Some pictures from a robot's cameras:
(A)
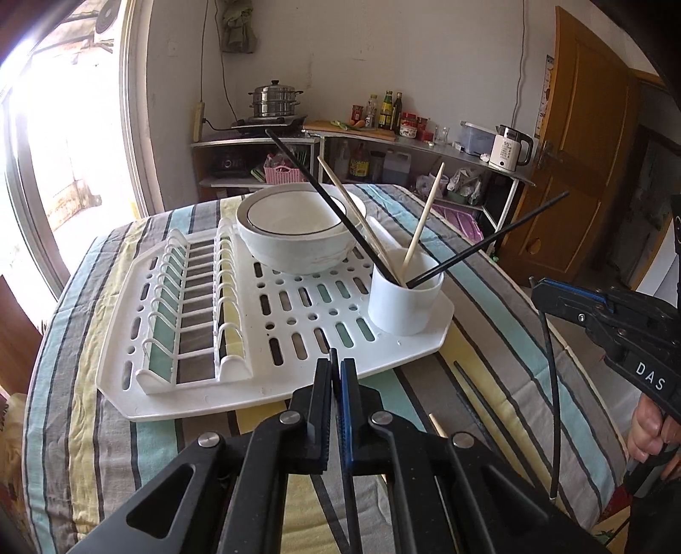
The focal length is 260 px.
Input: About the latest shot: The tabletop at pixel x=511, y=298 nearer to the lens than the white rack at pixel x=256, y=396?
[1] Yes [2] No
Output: 2
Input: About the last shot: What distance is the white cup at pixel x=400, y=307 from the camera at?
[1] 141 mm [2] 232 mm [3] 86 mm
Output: 2
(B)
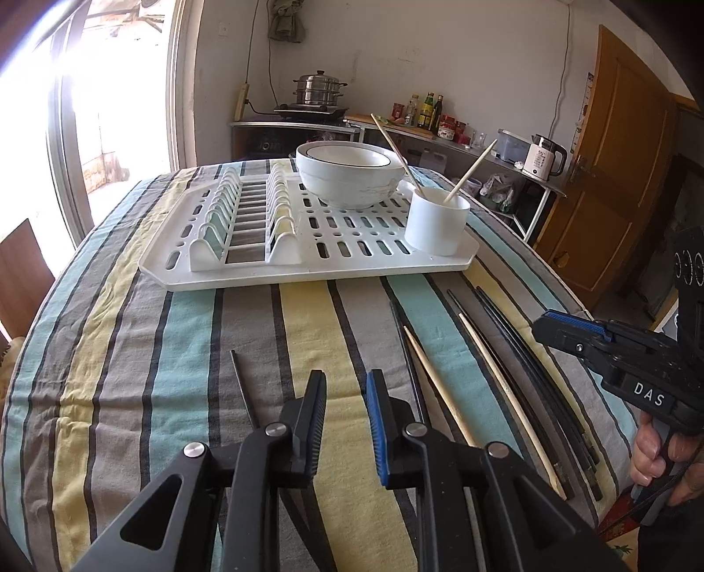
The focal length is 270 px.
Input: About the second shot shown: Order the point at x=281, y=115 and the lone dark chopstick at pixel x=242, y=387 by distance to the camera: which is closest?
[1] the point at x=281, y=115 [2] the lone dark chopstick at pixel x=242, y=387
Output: 2
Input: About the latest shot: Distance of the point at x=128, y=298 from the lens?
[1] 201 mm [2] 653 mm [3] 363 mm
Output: 1
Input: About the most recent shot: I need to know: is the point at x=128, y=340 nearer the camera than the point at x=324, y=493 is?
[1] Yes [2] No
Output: 2
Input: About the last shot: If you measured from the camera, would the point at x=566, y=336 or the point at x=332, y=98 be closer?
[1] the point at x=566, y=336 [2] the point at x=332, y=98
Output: 1
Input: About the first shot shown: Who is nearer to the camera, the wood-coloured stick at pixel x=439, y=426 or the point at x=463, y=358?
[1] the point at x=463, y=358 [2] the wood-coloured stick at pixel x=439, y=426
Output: 2
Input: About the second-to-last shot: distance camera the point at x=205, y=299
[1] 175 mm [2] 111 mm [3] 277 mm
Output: 3
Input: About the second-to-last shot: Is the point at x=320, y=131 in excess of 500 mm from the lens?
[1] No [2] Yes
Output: 2
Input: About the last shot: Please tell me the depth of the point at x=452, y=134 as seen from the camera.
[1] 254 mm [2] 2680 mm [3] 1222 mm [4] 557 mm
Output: 3
